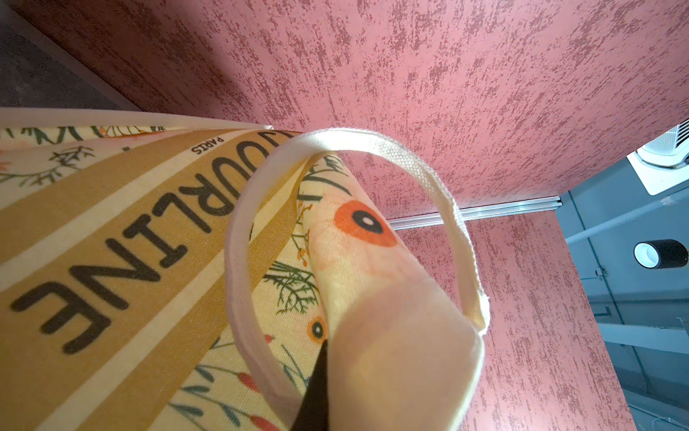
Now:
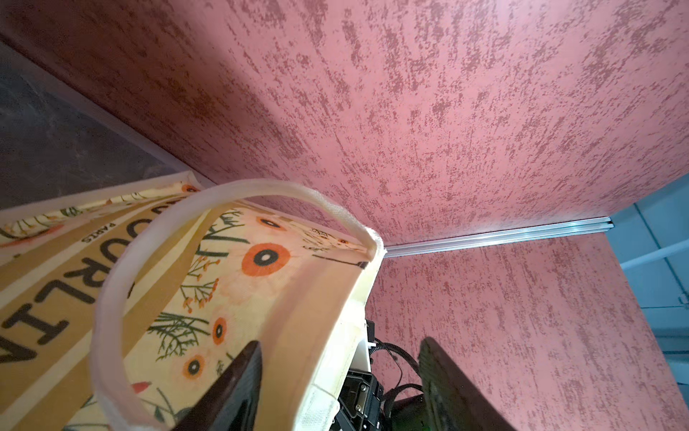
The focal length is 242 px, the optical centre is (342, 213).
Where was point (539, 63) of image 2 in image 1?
[534, 32]
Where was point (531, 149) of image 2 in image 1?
[510, 124]
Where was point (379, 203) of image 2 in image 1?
[363, 175]
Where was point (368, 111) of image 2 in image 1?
[366, 69]
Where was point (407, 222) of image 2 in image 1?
[387, 197]
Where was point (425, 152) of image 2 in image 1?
[415, 121]
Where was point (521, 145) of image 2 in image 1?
[502, 119]
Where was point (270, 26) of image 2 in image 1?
out of view
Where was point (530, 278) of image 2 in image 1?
[492, 251]
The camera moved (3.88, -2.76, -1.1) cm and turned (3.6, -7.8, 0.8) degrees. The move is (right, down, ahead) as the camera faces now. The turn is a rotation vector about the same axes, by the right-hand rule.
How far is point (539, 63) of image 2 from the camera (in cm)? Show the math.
Match in image 1: (534, 32)
Lens distortion: small, but non-square pixels can throw off triangulation
Depth by eye ≈ 28.2 cm
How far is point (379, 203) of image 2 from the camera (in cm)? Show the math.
Match in image 1: (363, 175)
Lens distortion: small
Corrected for the turn = (363, 175) rotated by (-3.6, 7.8, -0.8) degrees = (396, 189)
Parallax in x = 396 − 379 = 17 px
Pixels from centre = 396 − 342 = 54 px
Depth = (focal length × move right − pixels from centre × move ahead) / parallax = (242 × 3.88 − 54 × (-1.1)) / 17 = (938.96 − (-59.4)) / 17 = 998.36 / 17 = 58.7 cm
